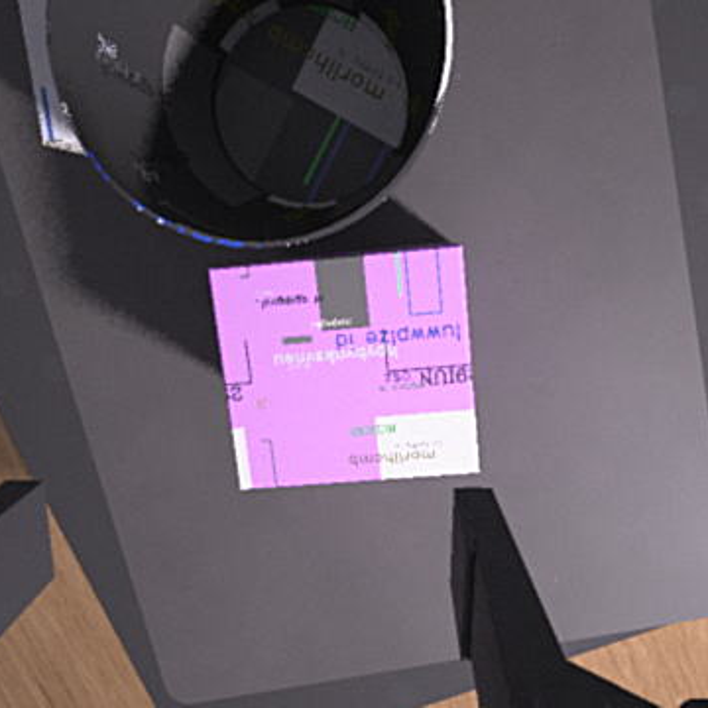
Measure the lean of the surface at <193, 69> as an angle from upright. Approximately 15 deg.
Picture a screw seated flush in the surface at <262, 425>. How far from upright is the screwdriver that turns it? Approximately 0 deg.
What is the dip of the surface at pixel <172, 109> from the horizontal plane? Approximately 77 deg.
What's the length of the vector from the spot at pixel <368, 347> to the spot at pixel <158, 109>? Approximately 0.12 m.
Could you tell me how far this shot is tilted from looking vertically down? Approximately 12 deg.
